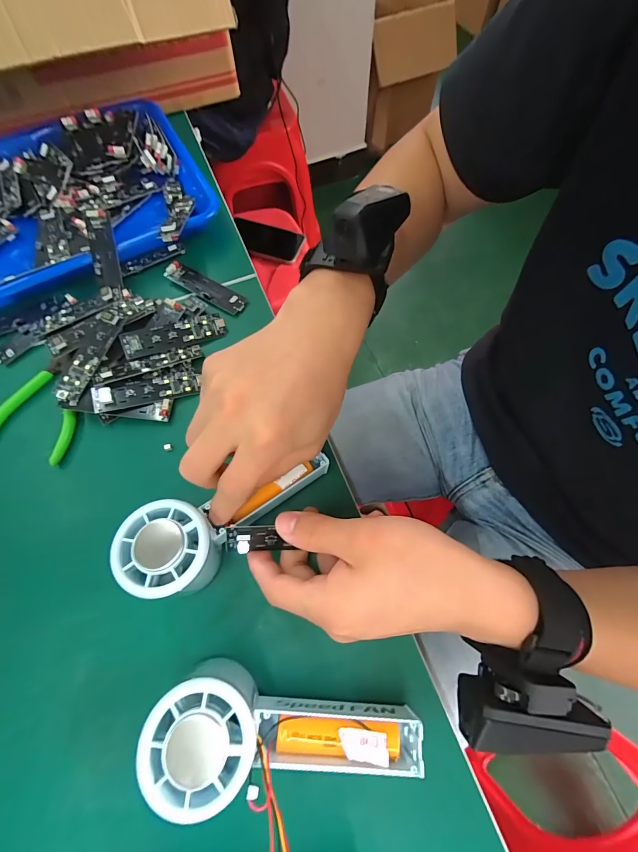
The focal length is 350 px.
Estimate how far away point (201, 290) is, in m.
0.35
